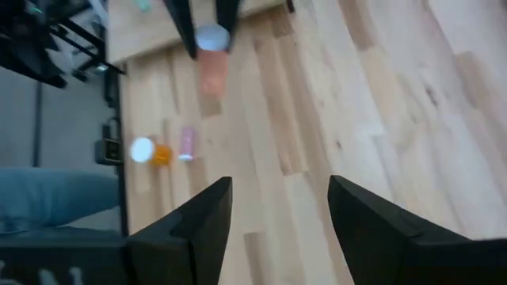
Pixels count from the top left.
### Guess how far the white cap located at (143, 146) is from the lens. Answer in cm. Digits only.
44.9

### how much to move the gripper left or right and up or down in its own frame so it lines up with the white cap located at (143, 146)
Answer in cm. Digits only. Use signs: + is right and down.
[-21.0, 10.5]

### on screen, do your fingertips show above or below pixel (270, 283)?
above

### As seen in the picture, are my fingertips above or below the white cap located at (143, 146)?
below

